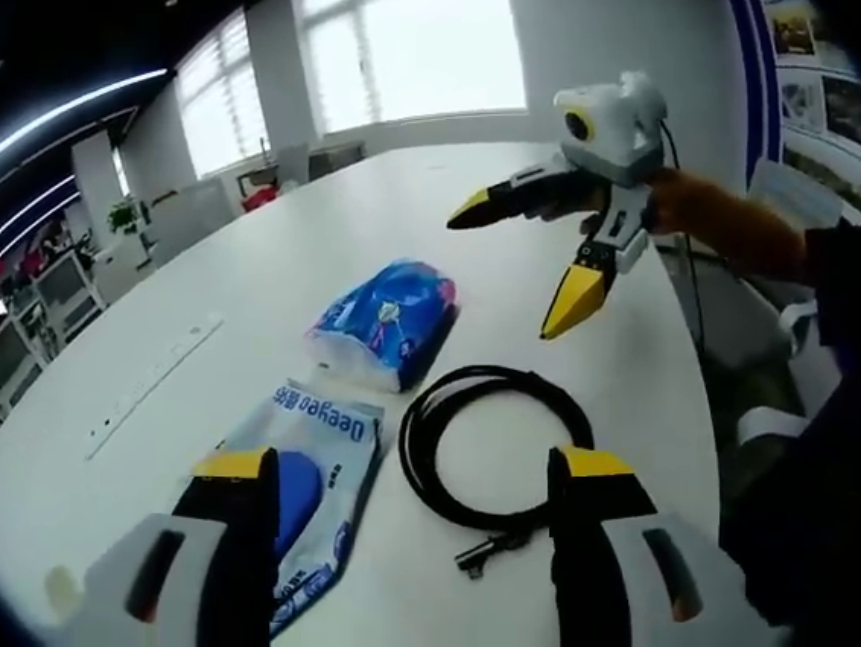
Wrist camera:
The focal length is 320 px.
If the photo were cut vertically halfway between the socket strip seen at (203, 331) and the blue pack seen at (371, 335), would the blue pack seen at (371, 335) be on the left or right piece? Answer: Right
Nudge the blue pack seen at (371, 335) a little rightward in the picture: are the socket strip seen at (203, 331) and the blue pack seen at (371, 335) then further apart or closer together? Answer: Further apart
